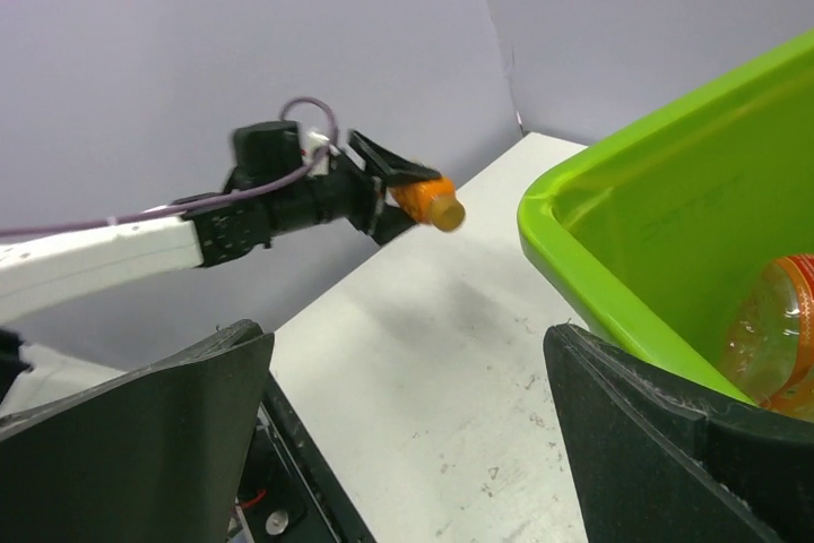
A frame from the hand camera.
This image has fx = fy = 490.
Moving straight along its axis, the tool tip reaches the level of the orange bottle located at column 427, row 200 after 35.2cm.
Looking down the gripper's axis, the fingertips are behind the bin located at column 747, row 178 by 14.8cm.
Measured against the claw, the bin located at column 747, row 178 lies right.
